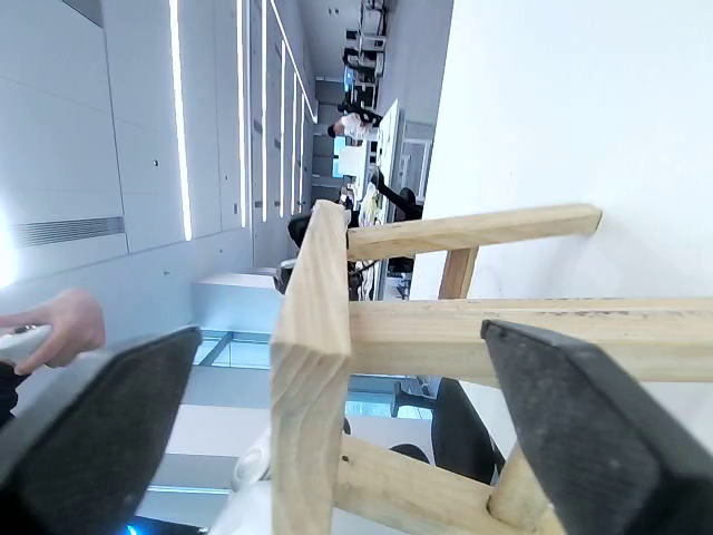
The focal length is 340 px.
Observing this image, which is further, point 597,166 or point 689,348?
point 597,166

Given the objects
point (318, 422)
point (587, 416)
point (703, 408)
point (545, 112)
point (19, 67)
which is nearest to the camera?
point (587, 416)

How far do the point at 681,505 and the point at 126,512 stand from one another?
0.094m

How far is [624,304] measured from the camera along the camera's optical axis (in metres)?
0.122

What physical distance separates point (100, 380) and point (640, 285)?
0.239 metres

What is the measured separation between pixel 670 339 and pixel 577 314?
0.083 feet

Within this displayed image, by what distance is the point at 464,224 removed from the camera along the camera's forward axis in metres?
0.210

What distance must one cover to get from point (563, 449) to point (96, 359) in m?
0.090

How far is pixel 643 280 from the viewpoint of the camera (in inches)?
7.22

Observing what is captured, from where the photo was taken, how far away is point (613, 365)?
0.206 feet

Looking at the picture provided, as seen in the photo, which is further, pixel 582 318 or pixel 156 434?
pixel 582 318

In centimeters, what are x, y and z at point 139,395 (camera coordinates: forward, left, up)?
(6.7, 4.2, -2.0)

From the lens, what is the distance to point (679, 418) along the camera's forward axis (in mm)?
171

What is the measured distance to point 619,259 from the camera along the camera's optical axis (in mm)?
196

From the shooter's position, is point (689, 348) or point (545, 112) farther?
point (545, 112)

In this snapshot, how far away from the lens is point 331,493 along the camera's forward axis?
106mm

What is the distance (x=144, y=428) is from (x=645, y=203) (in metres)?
0.245

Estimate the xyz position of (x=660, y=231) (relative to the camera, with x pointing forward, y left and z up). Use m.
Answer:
(0.175, -0.161, 0.032)

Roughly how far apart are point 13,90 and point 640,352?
2.575m

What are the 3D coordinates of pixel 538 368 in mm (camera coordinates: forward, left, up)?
(73, -40, -16)

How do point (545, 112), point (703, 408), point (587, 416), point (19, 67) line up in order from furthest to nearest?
1. point (19, 67)
2. point (545, 112)
3. point (703, 408)
4. point (587, 416)

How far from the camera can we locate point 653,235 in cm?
17.9

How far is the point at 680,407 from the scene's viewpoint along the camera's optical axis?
0.557 feet
